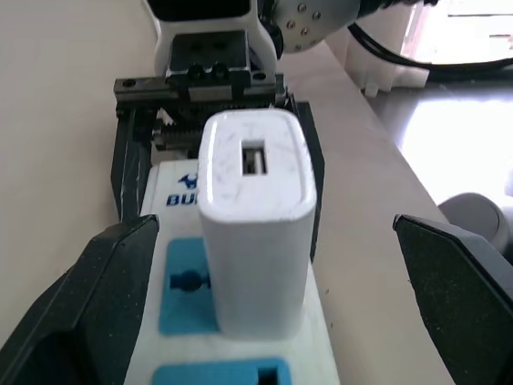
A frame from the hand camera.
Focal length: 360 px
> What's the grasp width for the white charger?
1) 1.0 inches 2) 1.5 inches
1) 1.0 inches
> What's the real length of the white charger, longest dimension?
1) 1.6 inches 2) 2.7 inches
2) 2.7 inches
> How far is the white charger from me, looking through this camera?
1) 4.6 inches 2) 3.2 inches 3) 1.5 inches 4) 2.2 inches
2) 3.2 inches
